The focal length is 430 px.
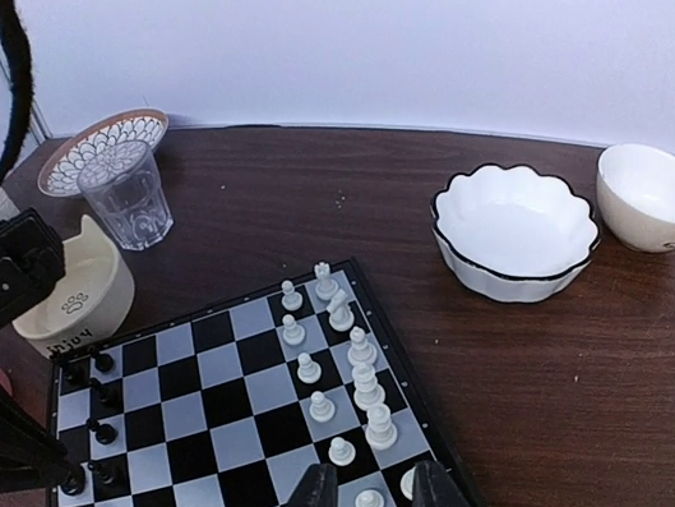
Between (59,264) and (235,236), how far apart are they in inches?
11.47

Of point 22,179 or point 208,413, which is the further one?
point 22,179

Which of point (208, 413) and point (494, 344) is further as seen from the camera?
point (494, 344)

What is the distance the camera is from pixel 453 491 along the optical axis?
75mm

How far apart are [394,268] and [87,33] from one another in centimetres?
61.0

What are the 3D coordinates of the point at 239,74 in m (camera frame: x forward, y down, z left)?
(0.554, -0.245, 0.138)

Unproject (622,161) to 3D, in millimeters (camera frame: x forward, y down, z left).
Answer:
(340, -87, -267)

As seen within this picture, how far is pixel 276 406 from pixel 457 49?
1.397ft

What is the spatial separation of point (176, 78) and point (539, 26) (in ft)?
1.639

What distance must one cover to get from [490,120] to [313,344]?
14.83 inches

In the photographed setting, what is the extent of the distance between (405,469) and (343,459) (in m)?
0.036

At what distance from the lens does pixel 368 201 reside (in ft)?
1.403

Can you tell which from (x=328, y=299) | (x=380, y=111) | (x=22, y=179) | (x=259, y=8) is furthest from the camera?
(x=22, y=179)

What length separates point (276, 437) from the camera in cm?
25.4

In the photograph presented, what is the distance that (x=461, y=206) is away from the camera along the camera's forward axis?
0.364 m

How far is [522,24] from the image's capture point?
410 mm

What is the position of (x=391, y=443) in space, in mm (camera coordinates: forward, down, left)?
(237, 112, -30)

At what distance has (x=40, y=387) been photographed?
0.315 m

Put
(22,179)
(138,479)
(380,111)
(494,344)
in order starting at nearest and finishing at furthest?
(138,479), (494,344), (380,111), (22,179)

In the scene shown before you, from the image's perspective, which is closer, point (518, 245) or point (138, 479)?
point (138, 479)

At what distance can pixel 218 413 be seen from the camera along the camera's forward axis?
27.0 cm

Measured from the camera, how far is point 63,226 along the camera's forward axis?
47.9 centimetres

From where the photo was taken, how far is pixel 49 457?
15.5 cm
